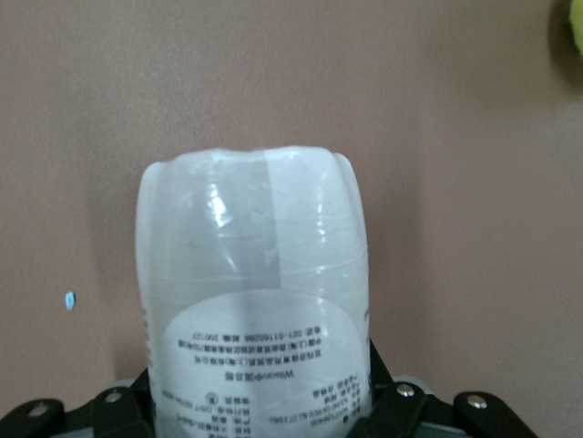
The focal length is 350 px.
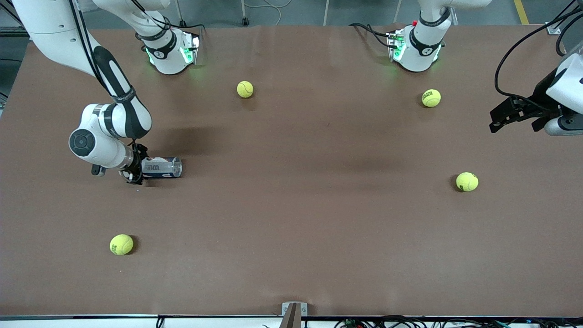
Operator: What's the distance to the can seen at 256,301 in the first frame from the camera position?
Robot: About 0.093 m.
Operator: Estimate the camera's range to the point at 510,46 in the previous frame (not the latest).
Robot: About 0.163 m.
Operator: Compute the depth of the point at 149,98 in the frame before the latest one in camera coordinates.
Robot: About 0.145 m.
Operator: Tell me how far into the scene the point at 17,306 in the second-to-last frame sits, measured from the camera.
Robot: About 0.145 m.
